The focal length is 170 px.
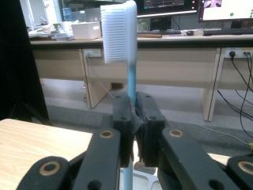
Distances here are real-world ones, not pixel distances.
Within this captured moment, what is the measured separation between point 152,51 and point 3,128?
1203 mm

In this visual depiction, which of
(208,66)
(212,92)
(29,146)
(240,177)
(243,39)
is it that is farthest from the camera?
(212,92)

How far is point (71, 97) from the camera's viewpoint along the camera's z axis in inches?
85.87

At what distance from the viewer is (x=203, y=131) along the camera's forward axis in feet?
4.924

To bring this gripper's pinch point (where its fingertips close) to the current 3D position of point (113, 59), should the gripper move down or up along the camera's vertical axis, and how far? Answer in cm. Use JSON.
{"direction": "up", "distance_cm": 2.8}

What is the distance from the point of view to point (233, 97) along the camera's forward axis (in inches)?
76.51

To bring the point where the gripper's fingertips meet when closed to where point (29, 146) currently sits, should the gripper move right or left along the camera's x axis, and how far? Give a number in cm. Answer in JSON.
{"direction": "left", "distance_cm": 27.5}

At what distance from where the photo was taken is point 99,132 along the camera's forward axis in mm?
72

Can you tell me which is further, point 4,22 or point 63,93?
point 63,93

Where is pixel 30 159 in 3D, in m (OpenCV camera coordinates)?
(-0.246, 0.165, 0.422)

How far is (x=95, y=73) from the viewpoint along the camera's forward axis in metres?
1.717

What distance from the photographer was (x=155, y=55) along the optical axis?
1465 mm

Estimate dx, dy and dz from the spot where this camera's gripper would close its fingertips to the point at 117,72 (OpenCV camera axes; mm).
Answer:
(-91, -224, 1530)

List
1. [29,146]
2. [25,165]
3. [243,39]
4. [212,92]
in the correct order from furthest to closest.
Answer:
[212,92]
[243,39]
[29,146]
[25,165]

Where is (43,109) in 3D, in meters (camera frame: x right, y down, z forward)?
(-0.663, 0.117, 1.331)

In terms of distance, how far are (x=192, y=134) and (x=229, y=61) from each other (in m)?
0.641

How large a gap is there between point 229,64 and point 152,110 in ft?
4.846

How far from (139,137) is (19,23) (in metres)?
1.327

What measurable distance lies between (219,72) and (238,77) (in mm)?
135

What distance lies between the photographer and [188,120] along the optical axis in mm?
1653

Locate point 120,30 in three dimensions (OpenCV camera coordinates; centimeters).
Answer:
(-0.3, -3.4, 9.1)

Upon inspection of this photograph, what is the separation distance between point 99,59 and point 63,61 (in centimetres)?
41.1

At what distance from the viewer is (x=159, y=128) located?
79 mm

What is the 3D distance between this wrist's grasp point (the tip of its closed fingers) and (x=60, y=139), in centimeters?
44.4

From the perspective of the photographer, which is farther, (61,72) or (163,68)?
(61,72)

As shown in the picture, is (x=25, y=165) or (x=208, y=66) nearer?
(x=25, y=165)

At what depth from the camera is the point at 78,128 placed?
62.73 inches
